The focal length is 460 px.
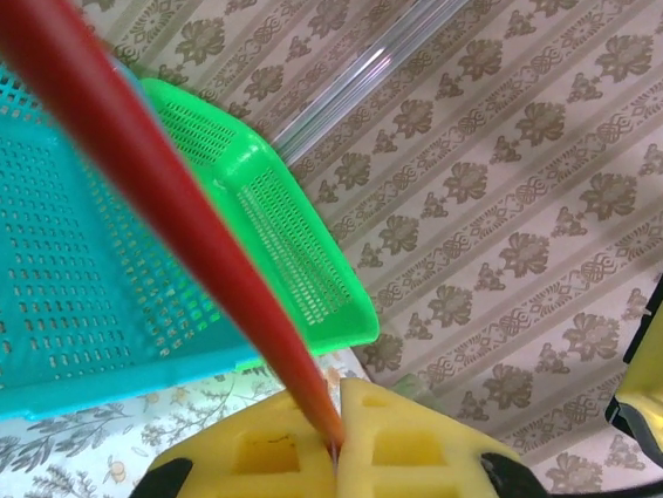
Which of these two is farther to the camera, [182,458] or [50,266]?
[50,266]

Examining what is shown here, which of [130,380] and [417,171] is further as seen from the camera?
[417,171]

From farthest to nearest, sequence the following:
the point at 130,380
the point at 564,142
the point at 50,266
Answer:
1. the point at 564,142
2. the point at 50,266
3. the point at 130,380

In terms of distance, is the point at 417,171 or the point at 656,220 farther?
the point at 417,171

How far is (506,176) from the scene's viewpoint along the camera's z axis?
0.69 meters

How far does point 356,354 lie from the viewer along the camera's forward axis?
775 millimetres

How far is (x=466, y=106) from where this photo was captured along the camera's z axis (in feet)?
2.35

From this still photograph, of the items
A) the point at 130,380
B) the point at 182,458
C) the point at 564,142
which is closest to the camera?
the point at 182,458

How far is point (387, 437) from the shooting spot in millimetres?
73

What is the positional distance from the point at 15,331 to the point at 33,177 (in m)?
0.17

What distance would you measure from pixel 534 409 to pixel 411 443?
67.3 cm

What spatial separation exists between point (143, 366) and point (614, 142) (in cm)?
65.6

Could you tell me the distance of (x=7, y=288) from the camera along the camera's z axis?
0.33m

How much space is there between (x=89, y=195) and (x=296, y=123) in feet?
1.45

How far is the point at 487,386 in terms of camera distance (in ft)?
2.24

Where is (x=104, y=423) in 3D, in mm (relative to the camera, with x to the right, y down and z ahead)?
(-164, 126, 329)

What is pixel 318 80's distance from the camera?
753 mm

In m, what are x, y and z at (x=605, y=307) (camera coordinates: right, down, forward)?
(0.372, 0.080, 0.622)

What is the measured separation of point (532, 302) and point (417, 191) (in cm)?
24.3

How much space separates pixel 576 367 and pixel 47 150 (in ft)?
2.31

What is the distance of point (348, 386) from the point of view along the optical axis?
8.8 centimetres

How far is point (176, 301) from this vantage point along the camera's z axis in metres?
0.40

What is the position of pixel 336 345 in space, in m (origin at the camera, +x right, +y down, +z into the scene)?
(0.005, 0.096, 0.461)
